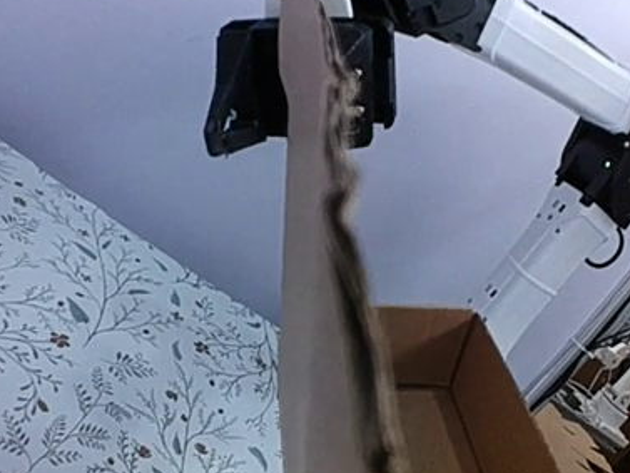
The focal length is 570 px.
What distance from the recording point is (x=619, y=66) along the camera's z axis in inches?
16.53

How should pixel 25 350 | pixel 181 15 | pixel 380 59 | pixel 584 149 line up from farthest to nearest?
pixel 181 15
pixel 584 149
pixel 25 350
pixel 380 59

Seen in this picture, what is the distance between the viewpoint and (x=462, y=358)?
26.7 cm

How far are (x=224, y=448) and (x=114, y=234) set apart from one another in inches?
12.07

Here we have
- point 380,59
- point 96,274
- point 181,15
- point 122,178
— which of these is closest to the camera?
point 380,59

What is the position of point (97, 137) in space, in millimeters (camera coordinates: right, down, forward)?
(-280, -128, 693)

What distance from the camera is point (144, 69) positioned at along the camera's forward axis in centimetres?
67.1

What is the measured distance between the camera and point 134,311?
0.529 m

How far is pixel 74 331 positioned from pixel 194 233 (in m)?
0.299

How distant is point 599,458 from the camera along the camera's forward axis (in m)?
1.005

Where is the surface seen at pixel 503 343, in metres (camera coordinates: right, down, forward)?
(0.184, 0.104, 0.527)

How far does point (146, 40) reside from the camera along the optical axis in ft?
2.170

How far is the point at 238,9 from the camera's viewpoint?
651 millimetres

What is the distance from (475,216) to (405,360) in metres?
0.496

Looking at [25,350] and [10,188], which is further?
[10,188]

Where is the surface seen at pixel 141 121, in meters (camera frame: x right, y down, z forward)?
(-0.219, -0.146, 0.688)

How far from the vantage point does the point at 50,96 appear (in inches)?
26.72

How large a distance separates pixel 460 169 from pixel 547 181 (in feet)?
0.402

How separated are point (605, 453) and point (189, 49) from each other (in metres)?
1.246

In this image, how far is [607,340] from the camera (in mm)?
771

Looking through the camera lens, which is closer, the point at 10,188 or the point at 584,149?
the point at 584,149

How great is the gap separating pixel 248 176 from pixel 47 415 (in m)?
0.422

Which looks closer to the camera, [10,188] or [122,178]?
[10,188]
